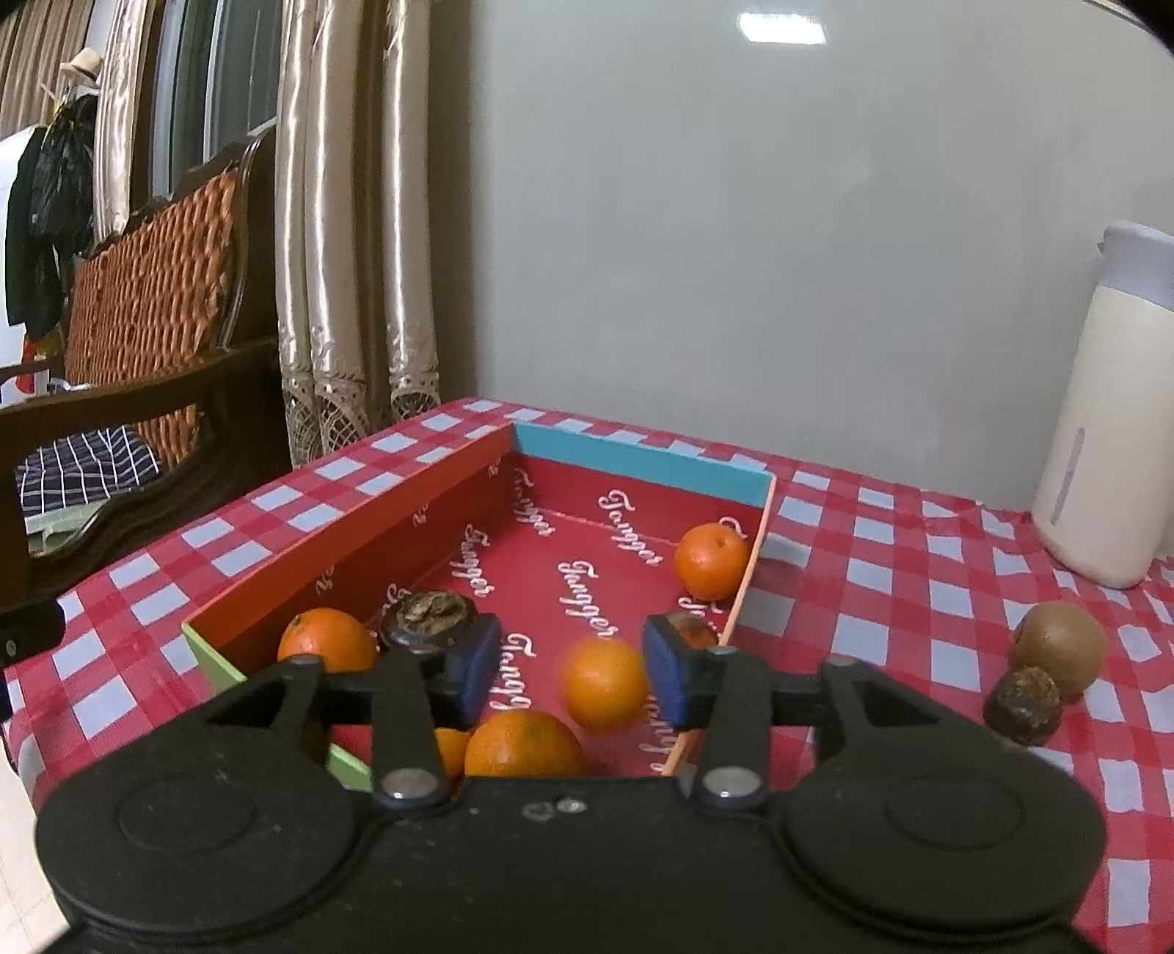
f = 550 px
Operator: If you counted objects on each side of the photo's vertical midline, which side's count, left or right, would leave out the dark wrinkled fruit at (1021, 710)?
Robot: Left.
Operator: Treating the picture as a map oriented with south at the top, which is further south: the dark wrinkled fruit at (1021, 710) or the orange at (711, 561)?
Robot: The orange.
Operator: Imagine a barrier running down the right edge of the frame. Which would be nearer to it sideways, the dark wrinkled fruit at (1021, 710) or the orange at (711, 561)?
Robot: The dark wrinkled fruit.
